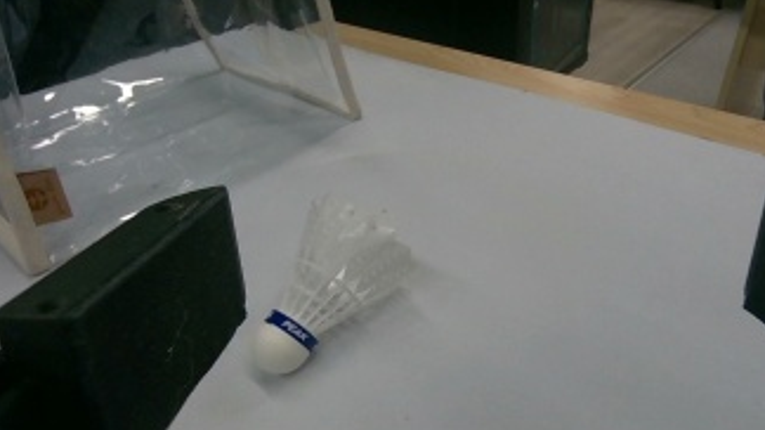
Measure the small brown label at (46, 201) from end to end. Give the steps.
Real size: about 3.0 cm
Edge pixels: (35, 170), (54, 221)
Size in pixels = sqrt((54 - 35)^2 + (221 - 170)^2) = 54 px
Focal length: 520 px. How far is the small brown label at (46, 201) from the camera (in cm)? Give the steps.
Depth = focal length * real size / size in pixels = 520 * 3.0 / 54 = 28.9 cm
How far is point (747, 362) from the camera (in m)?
0.231
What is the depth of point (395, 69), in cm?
51.9
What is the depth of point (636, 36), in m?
2.623
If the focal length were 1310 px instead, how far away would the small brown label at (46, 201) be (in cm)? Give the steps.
Depth = focal length * real size / size in pixels = 1310 * 3.0 / 54 = 72.8 cm
